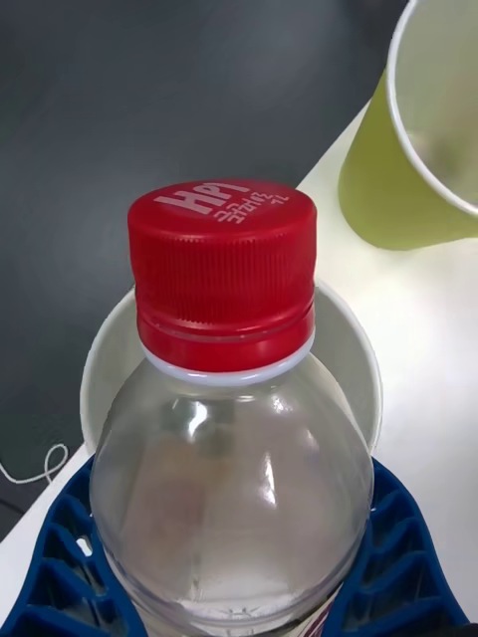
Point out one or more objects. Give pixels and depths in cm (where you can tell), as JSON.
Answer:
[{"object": "red cap", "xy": [220, 259]}, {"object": "green bin", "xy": [399, 190], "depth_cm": 32.5}]

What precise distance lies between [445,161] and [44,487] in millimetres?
1438

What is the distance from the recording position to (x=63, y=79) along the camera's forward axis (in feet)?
4.399

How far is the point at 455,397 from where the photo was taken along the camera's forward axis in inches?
19.77

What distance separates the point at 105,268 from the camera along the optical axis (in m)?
1.303

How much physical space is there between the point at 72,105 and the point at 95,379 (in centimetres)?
139.7

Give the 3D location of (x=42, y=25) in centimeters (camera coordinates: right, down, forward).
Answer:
(-68.5, -103.6, 136.2)

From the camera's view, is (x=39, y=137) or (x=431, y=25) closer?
(x=431, y=25)

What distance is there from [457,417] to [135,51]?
145.0 centimetres

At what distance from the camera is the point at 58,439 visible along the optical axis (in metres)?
1.302

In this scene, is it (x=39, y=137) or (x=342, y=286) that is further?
(x=39, y=137)

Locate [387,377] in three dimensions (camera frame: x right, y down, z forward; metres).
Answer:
(0.195, 0.074, 0.506)

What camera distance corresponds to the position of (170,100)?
1284 millimetres

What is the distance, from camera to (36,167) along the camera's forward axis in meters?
1.337

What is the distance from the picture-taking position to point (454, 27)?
33.2 cm

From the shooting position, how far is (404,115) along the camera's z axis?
47.0 cm

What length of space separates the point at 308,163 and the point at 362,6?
527 millimetres

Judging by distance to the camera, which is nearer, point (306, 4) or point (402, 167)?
point (402, 167)
